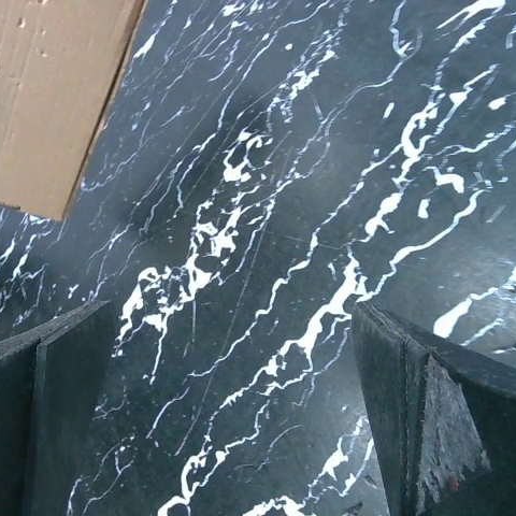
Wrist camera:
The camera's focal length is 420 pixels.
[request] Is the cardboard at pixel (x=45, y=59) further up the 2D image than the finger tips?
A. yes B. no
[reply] A.
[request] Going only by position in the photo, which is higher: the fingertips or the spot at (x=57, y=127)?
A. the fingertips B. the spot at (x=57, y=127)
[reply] B.
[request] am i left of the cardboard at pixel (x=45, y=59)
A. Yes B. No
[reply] B.
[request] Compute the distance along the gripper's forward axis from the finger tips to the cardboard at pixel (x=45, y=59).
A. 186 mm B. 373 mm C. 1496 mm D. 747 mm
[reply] A.
